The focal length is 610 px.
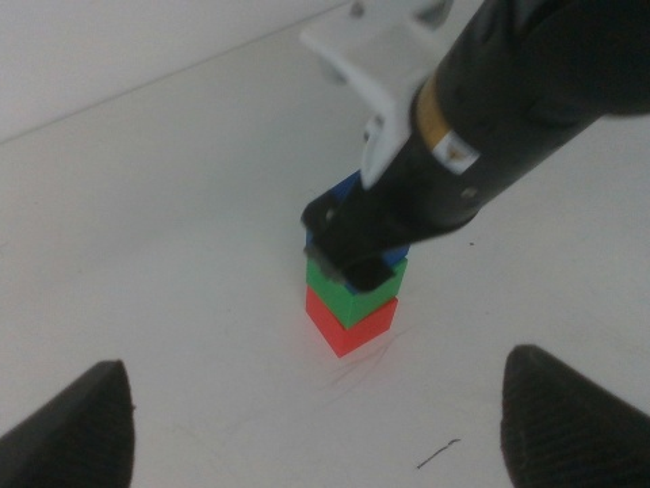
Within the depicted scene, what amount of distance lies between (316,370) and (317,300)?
0.061 metres

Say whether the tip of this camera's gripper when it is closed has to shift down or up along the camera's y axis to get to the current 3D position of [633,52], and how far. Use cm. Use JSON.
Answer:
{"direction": "up", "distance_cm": 8.1}

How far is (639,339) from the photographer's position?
50.4cm

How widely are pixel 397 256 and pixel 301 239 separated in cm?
17.0

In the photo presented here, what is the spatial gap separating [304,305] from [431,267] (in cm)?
11.8

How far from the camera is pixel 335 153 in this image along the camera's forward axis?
61.8cm

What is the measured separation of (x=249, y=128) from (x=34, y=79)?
0.210m

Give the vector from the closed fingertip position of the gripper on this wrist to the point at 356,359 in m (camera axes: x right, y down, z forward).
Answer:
(0.025, 0.064, 0.374)

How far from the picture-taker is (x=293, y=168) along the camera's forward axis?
1.996 ft

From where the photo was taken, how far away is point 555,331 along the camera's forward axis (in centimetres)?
50.8

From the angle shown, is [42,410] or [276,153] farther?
[276,153]

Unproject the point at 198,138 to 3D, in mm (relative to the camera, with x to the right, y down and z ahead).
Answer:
(-130, -108, 629)

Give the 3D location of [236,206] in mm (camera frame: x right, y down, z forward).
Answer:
(-84, -35, 580)

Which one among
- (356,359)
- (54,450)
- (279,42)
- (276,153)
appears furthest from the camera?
(279,42)

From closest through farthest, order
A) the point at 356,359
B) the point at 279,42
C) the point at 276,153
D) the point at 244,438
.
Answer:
the point at 244,438, the point at 356,359, the point at 276,153, the point at 279,42

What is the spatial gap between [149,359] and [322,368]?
0.459 feet

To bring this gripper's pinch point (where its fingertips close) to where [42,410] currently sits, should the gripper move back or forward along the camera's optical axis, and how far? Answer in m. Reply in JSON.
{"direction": "back", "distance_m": 0.023}

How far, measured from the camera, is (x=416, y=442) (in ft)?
1.496

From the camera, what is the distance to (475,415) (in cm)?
46.8

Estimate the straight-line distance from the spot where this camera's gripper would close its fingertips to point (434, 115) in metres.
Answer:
0.161

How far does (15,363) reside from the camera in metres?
0.487

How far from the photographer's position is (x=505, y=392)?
11.8 centimetres

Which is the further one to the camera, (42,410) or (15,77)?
(15,77)

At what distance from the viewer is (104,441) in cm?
10.2

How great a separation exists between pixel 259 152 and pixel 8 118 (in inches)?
9.65

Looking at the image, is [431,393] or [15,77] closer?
[431,393]

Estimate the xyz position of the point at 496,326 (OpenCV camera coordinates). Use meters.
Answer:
(0.141, 0.068, 0.510)
